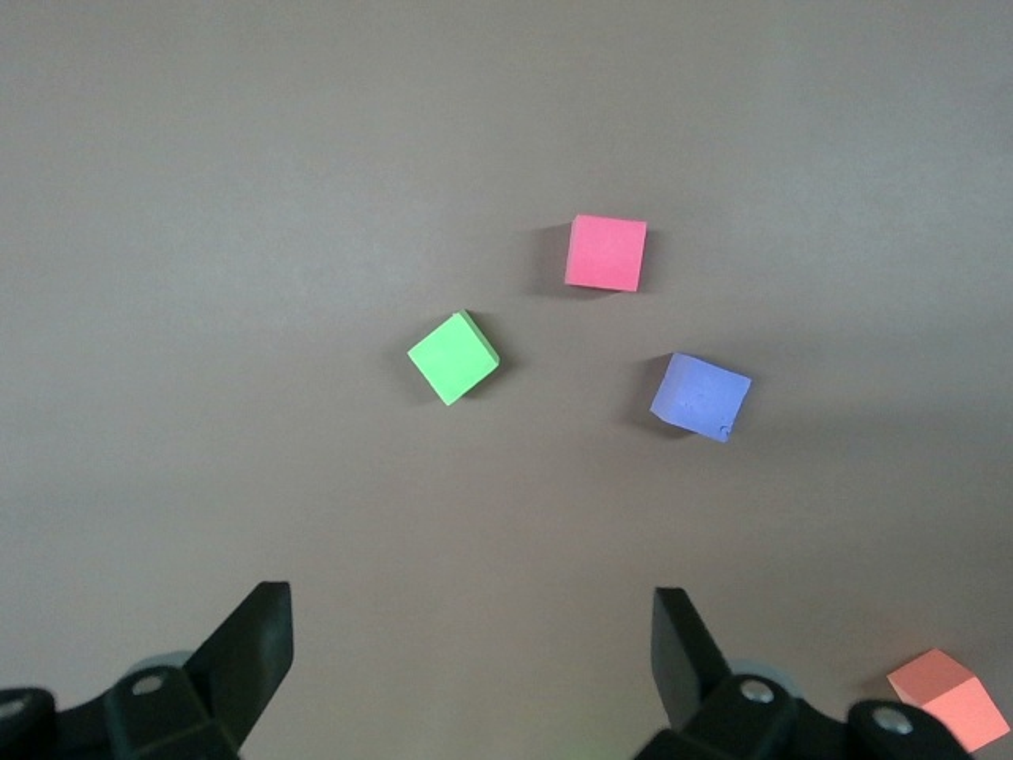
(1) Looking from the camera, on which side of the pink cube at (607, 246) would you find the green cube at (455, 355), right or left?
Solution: Left
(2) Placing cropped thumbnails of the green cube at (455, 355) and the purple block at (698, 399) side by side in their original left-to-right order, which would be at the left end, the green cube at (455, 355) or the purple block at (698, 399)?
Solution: The green cube
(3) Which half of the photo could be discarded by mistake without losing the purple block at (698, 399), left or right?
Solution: Left
